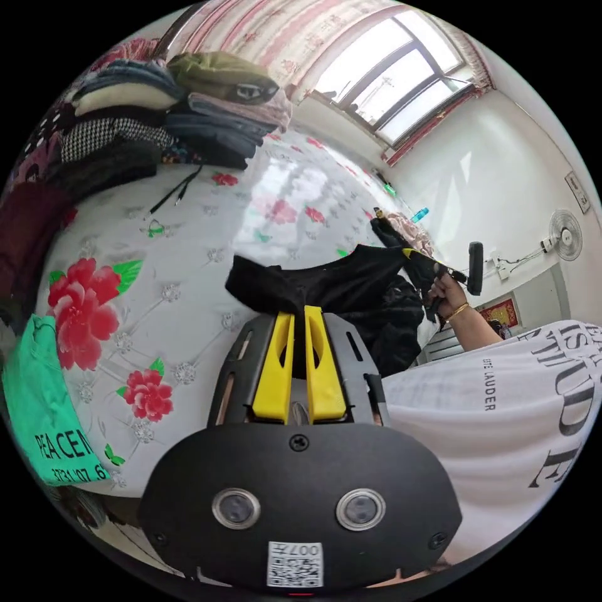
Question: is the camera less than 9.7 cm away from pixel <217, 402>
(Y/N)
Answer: Y.

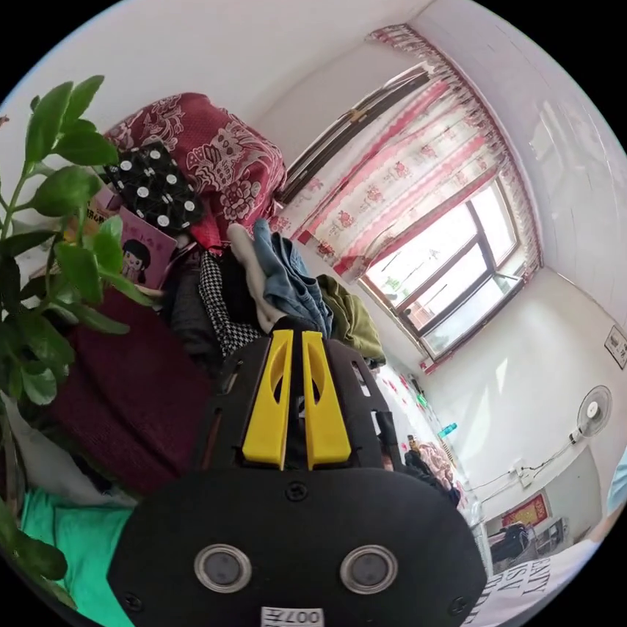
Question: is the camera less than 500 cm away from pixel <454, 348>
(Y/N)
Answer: Y.

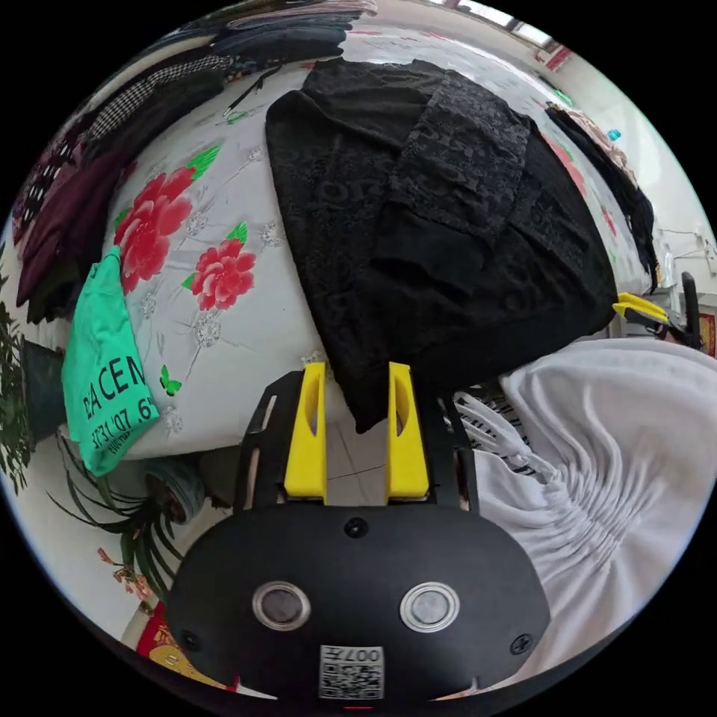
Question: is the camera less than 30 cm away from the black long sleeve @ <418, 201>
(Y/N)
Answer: Y.

